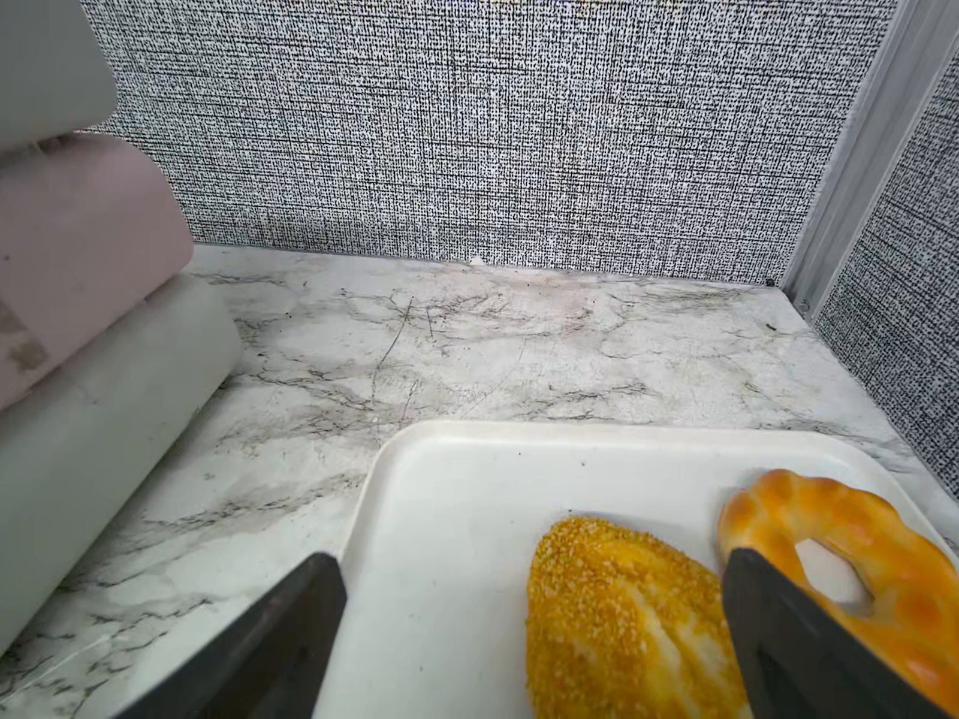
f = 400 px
1. 20 centimetres forward along the gripper axis — would that still leave it short of the white tray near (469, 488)? (yes/no)
no
2. What direction, left or right, puts the gripper in line with the white tray?
left
